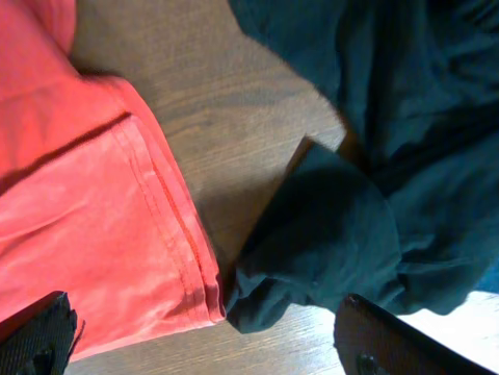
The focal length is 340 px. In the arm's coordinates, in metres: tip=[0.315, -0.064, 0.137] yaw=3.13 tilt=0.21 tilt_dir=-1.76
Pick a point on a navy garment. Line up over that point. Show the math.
Navy garment: at (392, 233)
Where the gripper would land: (196, 190)
Offset right in the image: about 0.116 m
Offset up in the image: about -0.016 m
Image right, in the arm's axes = (cos(yaw), sin(yaw)) = (cos(3.13), sin(3.13)) = (-1.000, 0.012)
Image up, in the arm's axes = (-sin(yaw), cos(yaw)) = (-0.012, -1.000)
Move = offset right * image right + offset up * image up = 0.116 * (-1.000, 0.012) + (-0.016) * (-0.012, -1.000) = (-0.116, 0.017) m
Goal = tip + move = (0.315, -0.064) + (-0.116, 0.017) = (0.199, -0.047) m
Length of the move = sqrt((-0.116)^2 + 0.017^2) = 0.117 m
Already lined up (within 0.02 m)? 0.117 >= 0.02, so no
